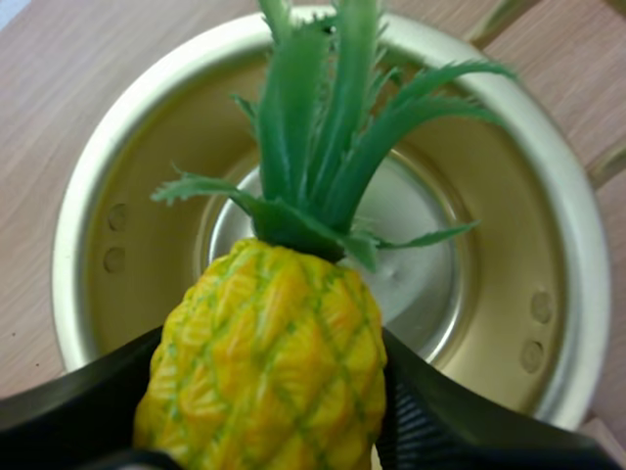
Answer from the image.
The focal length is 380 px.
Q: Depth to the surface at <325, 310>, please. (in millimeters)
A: Around 83mm
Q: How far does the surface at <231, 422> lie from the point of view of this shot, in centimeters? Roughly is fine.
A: Around 7cm
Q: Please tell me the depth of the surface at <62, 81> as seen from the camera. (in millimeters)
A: Around 199mm
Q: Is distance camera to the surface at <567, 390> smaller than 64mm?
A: No
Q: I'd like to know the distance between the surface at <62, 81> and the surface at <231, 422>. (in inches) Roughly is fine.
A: Around 8in
